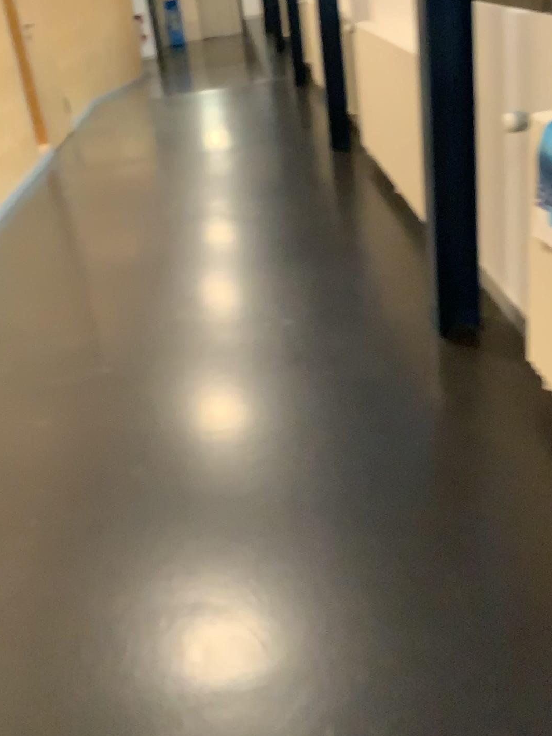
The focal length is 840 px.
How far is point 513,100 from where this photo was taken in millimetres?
2642

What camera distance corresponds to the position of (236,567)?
2068 millimetres

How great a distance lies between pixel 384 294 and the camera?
3.46m

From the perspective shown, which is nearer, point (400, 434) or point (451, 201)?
point (400, 434)

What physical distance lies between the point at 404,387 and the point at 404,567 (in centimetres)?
87

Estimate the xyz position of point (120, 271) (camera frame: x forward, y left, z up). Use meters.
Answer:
(4.20, 0.79, 0.49)

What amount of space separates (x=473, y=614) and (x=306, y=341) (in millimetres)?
1514

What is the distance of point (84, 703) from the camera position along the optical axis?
174cm

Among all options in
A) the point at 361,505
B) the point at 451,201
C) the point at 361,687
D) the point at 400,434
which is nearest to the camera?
the point at 361,687

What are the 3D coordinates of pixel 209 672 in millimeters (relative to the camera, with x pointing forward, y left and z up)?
(1780, 141, -643)

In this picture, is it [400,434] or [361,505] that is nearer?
[361,505]

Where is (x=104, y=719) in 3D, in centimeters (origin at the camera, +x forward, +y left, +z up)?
(170, 35, -71)

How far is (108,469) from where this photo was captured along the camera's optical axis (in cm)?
254

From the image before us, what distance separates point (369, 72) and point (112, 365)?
8.29 feet

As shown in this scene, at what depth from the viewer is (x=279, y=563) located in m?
2.06

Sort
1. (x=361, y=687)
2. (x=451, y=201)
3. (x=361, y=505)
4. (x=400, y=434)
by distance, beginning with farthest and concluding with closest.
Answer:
(x=451, y=201)
(x=400, y=434)
(x=361, y=505)
(x=361, y=687)

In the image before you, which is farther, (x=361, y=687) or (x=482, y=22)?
(x=482, y=22)

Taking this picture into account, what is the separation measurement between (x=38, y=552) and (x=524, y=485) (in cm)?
130

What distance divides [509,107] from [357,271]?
121cm

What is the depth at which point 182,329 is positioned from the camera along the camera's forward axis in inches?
135

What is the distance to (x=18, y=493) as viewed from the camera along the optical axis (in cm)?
249

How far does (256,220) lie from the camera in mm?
4630

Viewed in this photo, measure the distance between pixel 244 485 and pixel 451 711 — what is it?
931 mm
